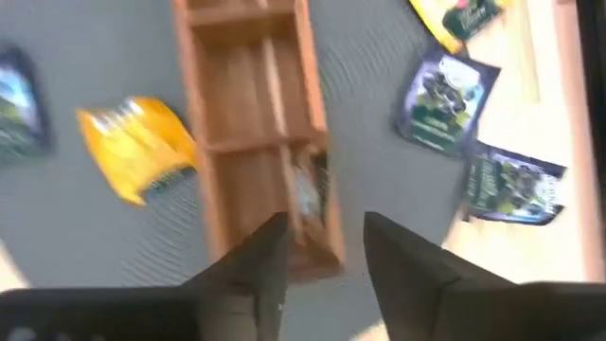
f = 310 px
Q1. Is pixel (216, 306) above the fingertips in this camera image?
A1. no

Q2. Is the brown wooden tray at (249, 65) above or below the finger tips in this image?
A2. above

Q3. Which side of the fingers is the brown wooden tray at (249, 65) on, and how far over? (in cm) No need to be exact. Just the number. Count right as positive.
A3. -5

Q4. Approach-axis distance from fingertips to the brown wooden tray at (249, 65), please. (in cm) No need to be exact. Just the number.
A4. 14

